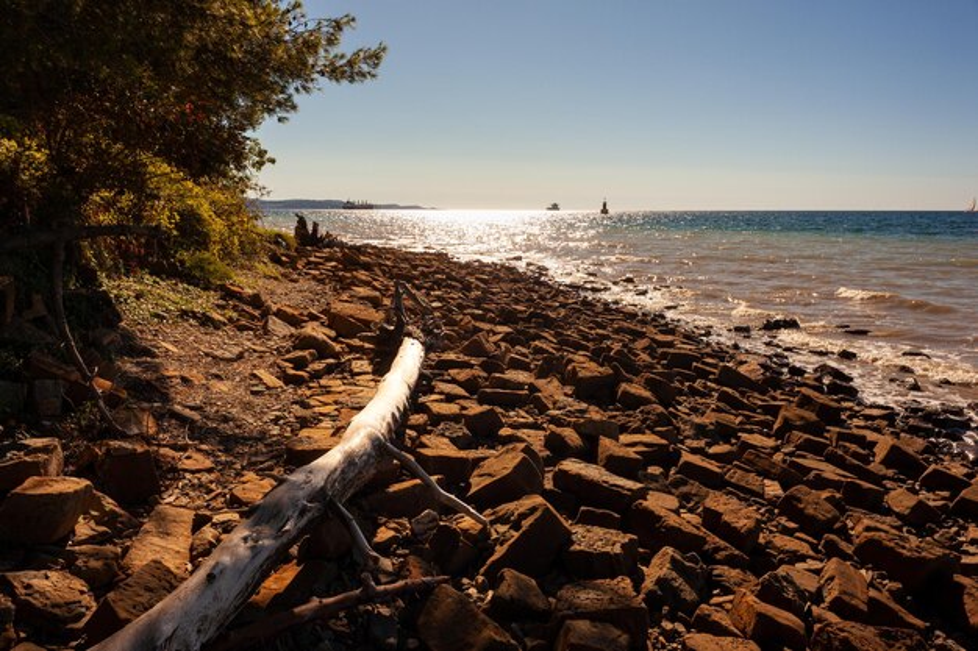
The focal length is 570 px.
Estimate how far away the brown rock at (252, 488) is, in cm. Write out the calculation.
Edges: (238, 506), (269, 477)
Actual span: about 29.8 cm
Apparent span = sqrt((269 - 238)^2 + (506 - 477)^2) = 42 px
Distance from the camera = focal length * actual span / apparent span = 570 * 29.8 / 42 = 404.4 cm
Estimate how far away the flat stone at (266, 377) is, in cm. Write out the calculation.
Edges: (254, 369), (279, 388)
Actual span: about 34.4 cm
Apparent span = sqrt((279 - 254)^2 + (388 - 369)^2) = 31 px
Distance from the camera = focal length * actual span / apparent span = 570 * 34.4 / 31 = 632.5 cm
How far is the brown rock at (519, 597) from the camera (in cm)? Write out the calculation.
Edges: (488, 603), (551, 603)
Actual span: about 34.9 cm
Apparent span = 551 - 488 = 63 px
Distance from the camera = focal length * actual span / apparent span = 570 * 34.9 / 63 = 315.8 cm
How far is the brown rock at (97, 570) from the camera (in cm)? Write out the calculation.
Edges: (66, 561), (120, 561)
Actual span: about 28.7 cm
Apparent span = 120 - 66 = 54 px
Distance from the camera = focal length * actual span / apparent span = 570 * 28.7 / 54 = 302.9 cm
